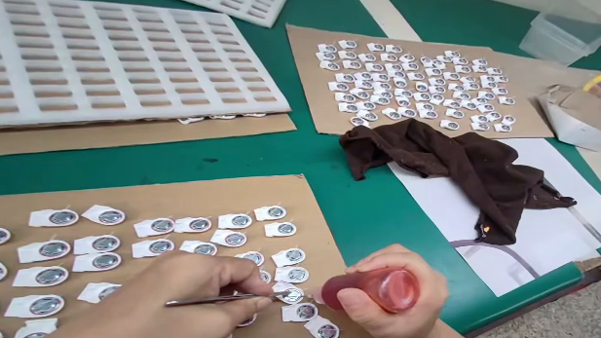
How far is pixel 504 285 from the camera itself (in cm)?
27.8

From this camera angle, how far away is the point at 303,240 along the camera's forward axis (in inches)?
11.95

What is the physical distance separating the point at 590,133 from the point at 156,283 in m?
0.700

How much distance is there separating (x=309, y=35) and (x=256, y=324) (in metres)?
0.590

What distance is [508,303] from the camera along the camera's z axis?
0.263 metres

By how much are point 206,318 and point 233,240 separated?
5.83 inches

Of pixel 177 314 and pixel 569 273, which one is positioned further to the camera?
pixel 569 273

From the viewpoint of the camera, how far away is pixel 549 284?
0.289 m

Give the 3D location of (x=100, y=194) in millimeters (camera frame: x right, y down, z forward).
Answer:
(-182, 37, 331)

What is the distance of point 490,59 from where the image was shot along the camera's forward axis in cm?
63.8

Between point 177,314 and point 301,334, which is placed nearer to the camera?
point 177,314

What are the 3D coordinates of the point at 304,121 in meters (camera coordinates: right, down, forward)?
(0.009, -0.079, 0.455)

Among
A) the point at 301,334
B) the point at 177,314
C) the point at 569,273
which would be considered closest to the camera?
the point at 177,314

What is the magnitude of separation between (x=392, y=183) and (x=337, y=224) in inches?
4.61

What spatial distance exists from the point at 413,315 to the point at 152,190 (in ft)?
0.951

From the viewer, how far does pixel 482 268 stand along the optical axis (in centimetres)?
29.6

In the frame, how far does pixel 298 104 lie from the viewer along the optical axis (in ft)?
1.581

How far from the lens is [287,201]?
0.339m

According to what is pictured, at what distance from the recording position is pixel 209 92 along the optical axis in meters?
0.444

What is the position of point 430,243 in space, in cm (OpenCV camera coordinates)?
(14.7, 11.0, 31.5)

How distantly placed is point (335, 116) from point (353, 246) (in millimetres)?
260

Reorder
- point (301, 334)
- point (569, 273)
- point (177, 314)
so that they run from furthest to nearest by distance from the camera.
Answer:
point (569, 273)
point (301, 334)
point (177, 314)
